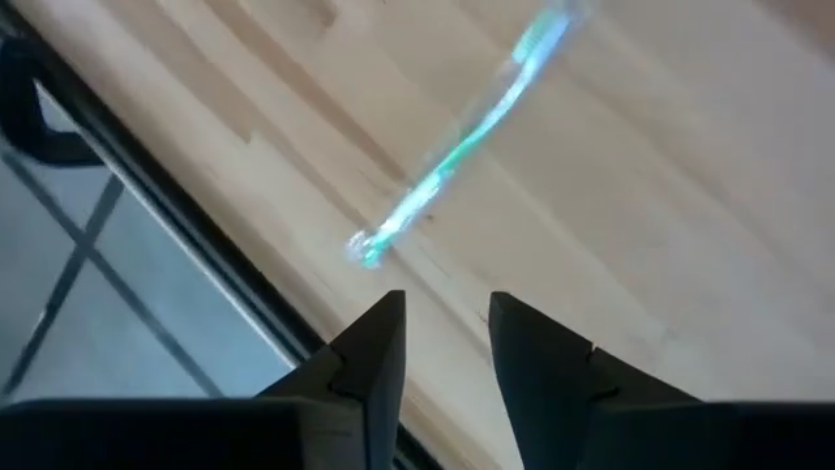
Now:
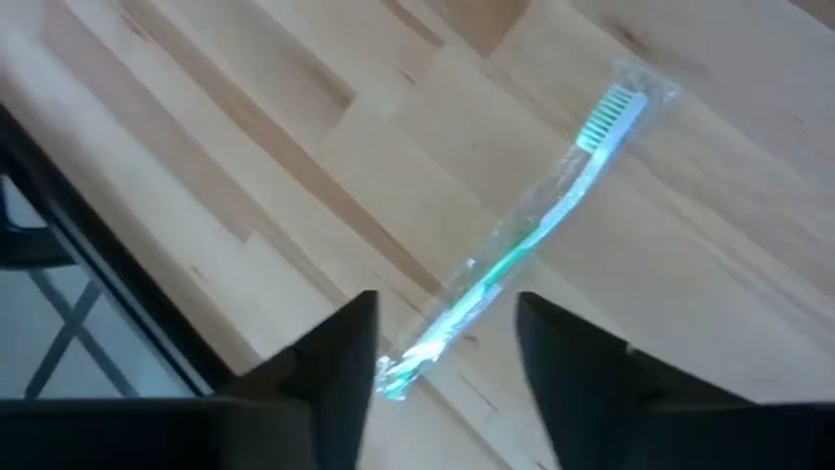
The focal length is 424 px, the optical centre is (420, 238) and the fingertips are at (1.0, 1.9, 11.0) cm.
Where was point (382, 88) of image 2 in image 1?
[360, 7]
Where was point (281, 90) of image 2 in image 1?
[275, 9]
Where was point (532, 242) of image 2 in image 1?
[477, 136]
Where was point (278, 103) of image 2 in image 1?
[273, 20]
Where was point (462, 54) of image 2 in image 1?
out of view
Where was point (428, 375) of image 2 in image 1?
[396, 244]
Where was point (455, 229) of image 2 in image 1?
[418, 127]
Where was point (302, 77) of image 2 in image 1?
out of view
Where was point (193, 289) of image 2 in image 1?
[210, 187]
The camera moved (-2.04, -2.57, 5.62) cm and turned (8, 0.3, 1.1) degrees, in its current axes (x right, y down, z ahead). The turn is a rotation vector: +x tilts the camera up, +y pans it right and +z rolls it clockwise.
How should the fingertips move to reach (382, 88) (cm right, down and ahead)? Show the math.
Same point in image 1: (360, 7)
Lens distortion: small
With the camera's turn undone = (360, 7) rotated by (-8, -0.3, -1.1) degrees = (358, 80)
Parallax in x = 358 - 382 = -24 px
Pixels from centre = 358 - 420 = -62 px
Depth = (focal length * move right - pixels from centre * move ahead) / parallax = (424 * (-2.04) - (-62) * 5.62) / (-24) = (-864.96 - (-348.44)) / (-24) = -516.52 / (-24) = 21.5 cm
Right of the camera = (x - centre x) * depth / focal length = (382 - 420) * 21.5 / 424 = -1.9 cm
Down from the camera = (y - centre y) * depth / focal length = (88 - 238) * 21.5 / 424 = -7.6 cm
From the fingertips = (right, down, depth) - fingertips = (-1.9, -7.6, 21.5) - (1.0, 1.9, 11.0) = (-2.9, -9.5, 10.5) cm
If I closed now, would that point be between the fingertips? no
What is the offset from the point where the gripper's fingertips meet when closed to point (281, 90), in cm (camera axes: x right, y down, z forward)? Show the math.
Same point in image 1: (275, 9)
Lens distortion: small
With the camera's turn undone = (275, 9) rotated by (-8, -0.3, -1.1) degrees = (278, 83)
Parallax in y = 83 - 90 = -7 px, too small to triangulate
Depth by eye ≈ 22.8 cm
Right of the camera = (x - centre x) * depth / focal length = (281 - 420) * 22.8 / 424 = -7.5 cm
Down from the camera = (y - centre y) * depth / focal length = (90 - 238) * 22.8 / 424 = -8.0 cm
From the fingertips = (right, down, depth) - fingertips = (-7.5, -8.0, 22.8) - (1.0, 1.9, 11.0) = (-8.5, -9.9, 11.8) cm
If I closed now, would that point be between the fingertips? no
